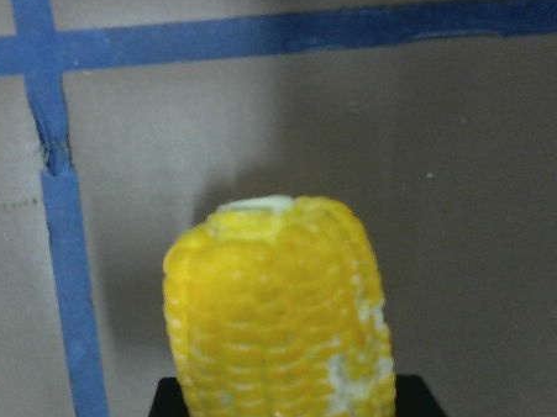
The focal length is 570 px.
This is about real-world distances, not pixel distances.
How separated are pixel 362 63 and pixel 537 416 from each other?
0.12m

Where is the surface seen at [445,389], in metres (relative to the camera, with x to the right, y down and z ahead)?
(0.050, 0.054, 0.176)

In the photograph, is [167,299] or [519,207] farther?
[519,207]

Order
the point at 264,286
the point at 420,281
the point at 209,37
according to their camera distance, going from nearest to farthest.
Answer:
the point at 264,286 < the point at 209,37 < the point at 420,281

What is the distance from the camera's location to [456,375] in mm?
175

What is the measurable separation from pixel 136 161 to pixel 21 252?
0.138 feet

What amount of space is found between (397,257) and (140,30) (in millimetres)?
93

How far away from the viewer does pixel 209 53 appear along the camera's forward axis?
0.484 feet

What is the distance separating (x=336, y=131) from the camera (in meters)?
0.15

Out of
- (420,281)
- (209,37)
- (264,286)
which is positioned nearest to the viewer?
(264,286)

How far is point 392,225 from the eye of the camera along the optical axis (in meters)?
0.16

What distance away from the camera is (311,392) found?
0.407ft

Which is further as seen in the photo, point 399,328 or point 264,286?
point 399,328

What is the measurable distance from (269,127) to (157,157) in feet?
0.10

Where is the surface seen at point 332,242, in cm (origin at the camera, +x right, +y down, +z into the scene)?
(1.2, 0.7, 12.3)

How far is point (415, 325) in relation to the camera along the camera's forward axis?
0.17 meters

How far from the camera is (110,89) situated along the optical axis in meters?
0.15

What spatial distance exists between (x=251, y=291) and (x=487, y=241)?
80mm

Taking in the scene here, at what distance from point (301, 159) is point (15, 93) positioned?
78 millimetres

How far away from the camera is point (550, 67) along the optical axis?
15.5cm

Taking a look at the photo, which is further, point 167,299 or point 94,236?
point 94,236

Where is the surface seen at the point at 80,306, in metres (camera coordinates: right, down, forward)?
(-0.057, 0.028, 0.161)

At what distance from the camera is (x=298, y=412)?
4.89 inches
